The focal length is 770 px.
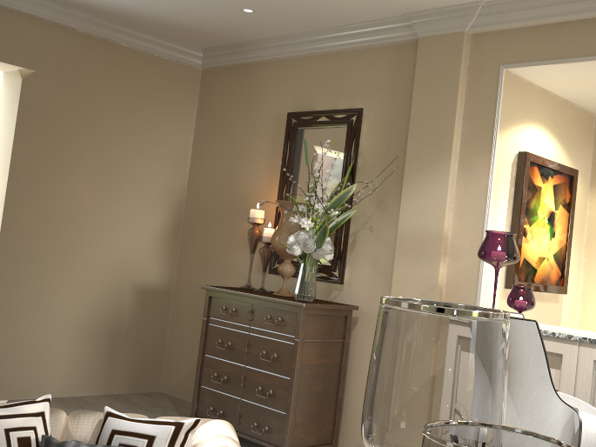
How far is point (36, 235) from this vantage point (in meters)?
4.65

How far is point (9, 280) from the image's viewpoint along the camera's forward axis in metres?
4.54

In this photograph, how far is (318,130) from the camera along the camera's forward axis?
4.56 metres

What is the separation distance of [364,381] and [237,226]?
4.60 feet

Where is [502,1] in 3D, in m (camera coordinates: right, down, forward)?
(0.99, -1.08, 3.70)

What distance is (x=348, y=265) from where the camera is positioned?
428 centimetres

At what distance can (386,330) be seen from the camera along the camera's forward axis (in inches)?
53.9

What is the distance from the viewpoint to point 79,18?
4.72 metres

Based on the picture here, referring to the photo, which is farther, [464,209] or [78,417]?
[464,209]

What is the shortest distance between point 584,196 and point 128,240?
287 centimetres

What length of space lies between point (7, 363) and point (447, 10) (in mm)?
3190

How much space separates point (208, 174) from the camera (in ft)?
17.2

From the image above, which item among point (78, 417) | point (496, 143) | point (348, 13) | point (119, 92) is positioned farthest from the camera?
point (119, 92)

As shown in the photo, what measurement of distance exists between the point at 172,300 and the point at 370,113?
203 cm

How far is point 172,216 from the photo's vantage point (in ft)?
17.5

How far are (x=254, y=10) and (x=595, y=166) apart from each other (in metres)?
2.17

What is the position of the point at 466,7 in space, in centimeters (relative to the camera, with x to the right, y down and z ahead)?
(85, -109, 384)

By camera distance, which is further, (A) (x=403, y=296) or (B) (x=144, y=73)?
(B) (x=144, y=73)

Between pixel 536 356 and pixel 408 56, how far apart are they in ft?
7.30

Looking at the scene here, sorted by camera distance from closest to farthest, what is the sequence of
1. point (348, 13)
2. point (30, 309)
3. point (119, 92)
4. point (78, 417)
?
point (78, 417) < point (348, 13) < point (30, 309) < point (119, 92)

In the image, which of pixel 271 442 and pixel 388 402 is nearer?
pixel 388 402

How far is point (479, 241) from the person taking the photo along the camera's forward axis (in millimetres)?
3716

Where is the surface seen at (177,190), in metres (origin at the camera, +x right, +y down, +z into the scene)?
(-0.83, -0.23, 5.35)
